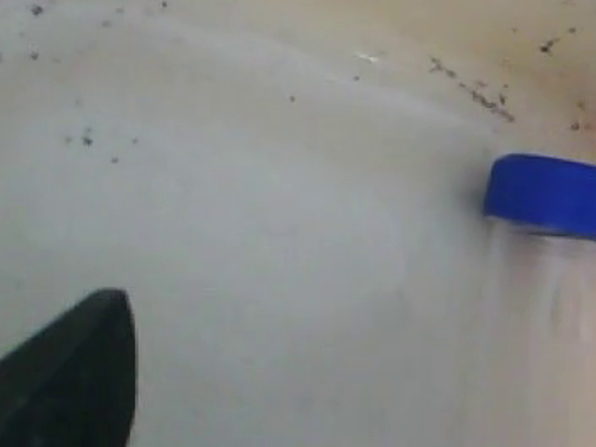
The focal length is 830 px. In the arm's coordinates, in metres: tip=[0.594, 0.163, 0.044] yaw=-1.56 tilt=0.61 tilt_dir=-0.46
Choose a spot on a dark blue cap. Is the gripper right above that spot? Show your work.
Dark blue cap: at (574, 203)
Spot straight below the gripper: (329, 333)
Error right in the image ≈ 0.040 m
Error up in the image ≈ 0.026 m
Image right, in the arm's axes = (cos(yaw), sin(yaw)) = (cos(-1.56), sin(-1.56)) = (0.011, -1.000)
Image up, in the arm's axes = (-sin(yaw), cos(yaw)) = (1.000, 0.011)
Move = error right * image right + error up * image up = 0.040 * (0.011, -1.000) + 0.026 * (1.000, 0.011) = (0.026, -0.040) m
Goal = tip + move = (0.594, 0.163) + (0.026, -0.040) = (0.620, 0.123) m
Length of the move = sqrt(0.026^2 + (-0.040)^2) = 0.048 m
Lined up (within 0.02 m)? 0.048 >= 0.02, so no
